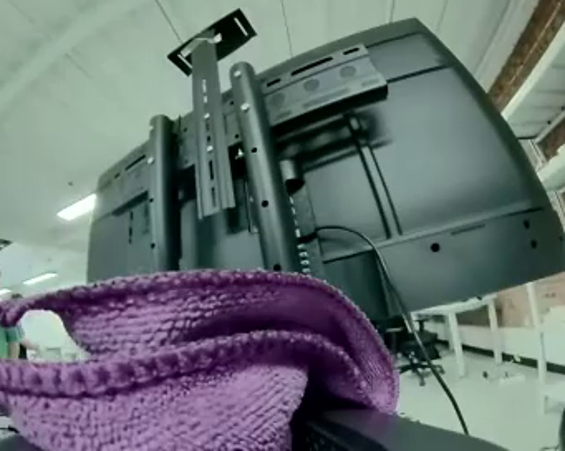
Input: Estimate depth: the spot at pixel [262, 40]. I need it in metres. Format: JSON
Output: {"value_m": 1.67}
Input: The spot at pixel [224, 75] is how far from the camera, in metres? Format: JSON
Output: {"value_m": 1.88}
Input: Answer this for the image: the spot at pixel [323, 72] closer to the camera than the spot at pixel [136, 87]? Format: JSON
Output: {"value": true}
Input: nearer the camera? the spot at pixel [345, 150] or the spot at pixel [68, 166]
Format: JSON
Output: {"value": "spot at pixel [345, 150]"}
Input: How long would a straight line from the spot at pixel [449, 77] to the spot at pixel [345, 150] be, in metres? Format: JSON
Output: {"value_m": 0.28}
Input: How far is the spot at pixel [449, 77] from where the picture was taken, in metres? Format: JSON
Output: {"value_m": 0.44}
